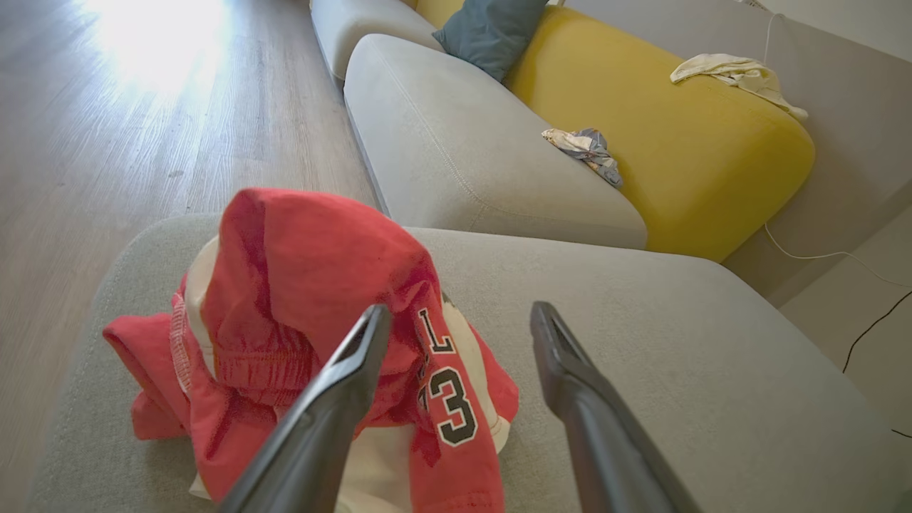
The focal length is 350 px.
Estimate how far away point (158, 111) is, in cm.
99.0
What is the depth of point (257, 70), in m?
1.42
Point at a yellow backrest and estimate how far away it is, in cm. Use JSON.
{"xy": [710, 148], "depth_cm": 77.3}
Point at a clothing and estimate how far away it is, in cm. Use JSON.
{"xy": [742, 72], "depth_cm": 81.0}
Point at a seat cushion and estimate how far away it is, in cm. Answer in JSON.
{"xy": [473, 175], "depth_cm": 64.1}
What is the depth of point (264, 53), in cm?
157.2
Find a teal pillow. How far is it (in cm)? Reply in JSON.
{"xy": [486, 33], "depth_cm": 128.1}
